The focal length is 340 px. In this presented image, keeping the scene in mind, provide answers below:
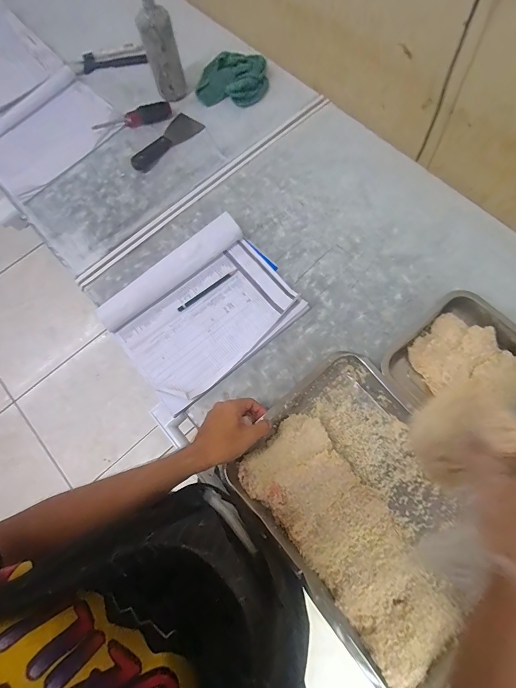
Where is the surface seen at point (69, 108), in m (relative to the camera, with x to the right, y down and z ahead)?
(-0.464, -0.580, 0.842)

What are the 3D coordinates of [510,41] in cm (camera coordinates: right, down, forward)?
(47.2, -56.4, 63.8)

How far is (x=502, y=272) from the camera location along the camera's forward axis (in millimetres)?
627

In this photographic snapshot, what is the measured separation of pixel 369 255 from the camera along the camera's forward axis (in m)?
0.642

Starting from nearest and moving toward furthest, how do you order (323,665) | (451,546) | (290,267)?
(451,546), (290,267), (323,665)

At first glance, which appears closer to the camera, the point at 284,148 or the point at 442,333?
the point at 442,333

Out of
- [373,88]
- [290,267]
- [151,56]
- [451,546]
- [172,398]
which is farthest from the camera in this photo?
[373,88]

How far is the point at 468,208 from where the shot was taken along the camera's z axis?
658 millimetres

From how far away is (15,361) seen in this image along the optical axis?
5.779ft

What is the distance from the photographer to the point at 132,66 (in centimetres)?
83.7

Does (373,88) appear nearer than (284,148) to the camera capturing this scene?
No

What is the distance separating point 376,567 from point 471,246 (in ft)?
1.857

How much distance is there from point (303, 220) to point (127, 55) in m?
0.658

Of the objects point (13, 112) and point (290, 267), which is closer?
point (290, 267)

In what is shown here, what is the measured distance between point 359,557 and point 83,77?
3.787 ft

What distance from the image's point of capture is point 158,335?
607mm

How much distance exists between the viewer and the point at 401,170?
0.711 meters

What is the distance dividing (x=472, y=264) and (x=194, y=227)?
532 millimetres

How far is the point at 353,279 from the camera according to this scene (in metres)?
0.627

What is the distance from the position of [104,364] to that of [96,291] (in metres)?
0.896

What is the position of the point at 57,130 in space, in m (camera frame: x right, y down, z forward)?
(-0.511, -0.543, 0.872)

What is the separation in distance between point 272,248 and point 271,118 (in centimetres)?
33.9

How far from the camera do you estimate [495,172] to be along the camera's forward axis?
79.4cm
